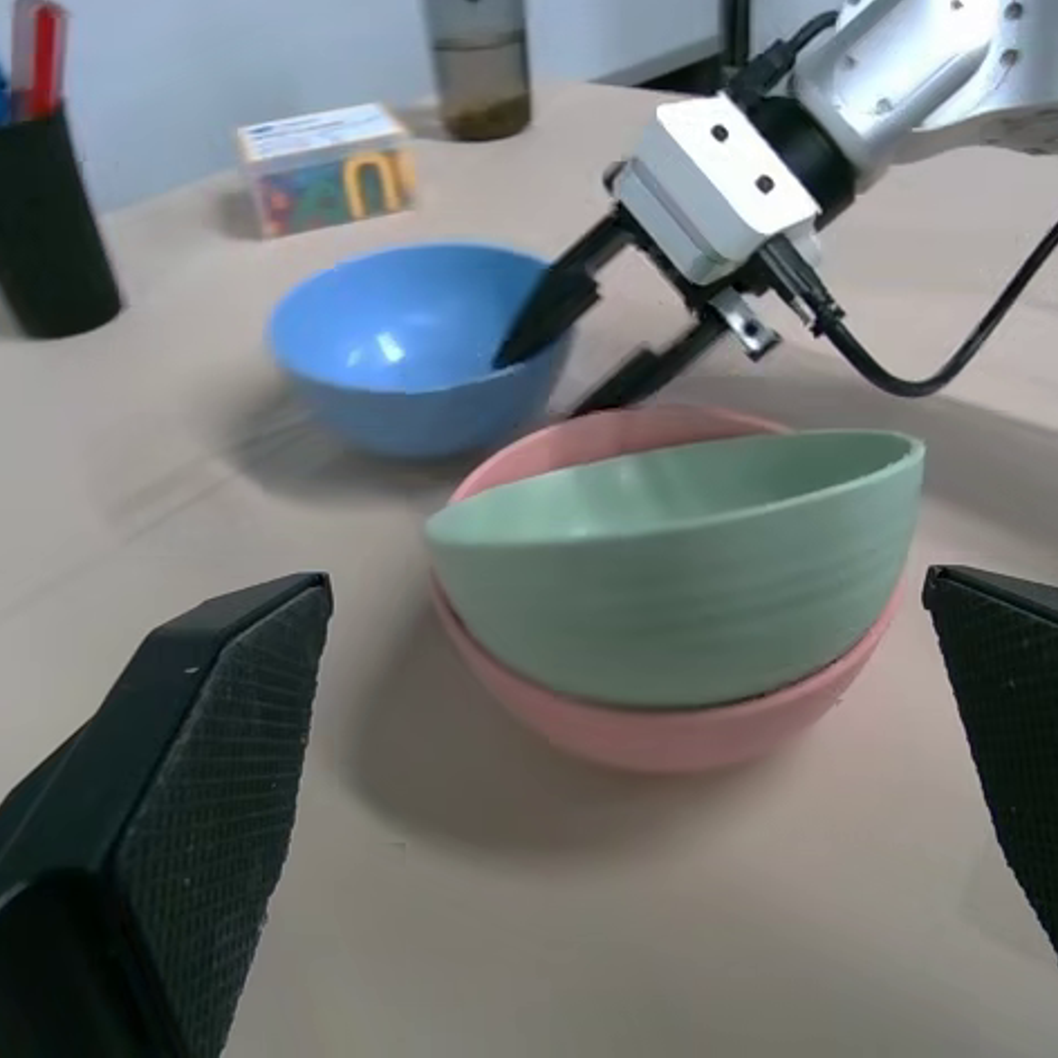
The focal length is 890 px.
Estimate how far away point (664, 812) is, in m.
0.251
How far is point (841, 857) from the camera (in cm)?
23.5
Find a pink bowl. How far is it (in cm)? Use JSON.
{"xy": [646, 743], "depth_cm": 21.7}
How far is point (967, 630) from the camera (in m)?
0.096
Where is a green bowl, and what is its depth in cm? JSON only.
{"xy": [700, 574], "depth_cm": 18.4}
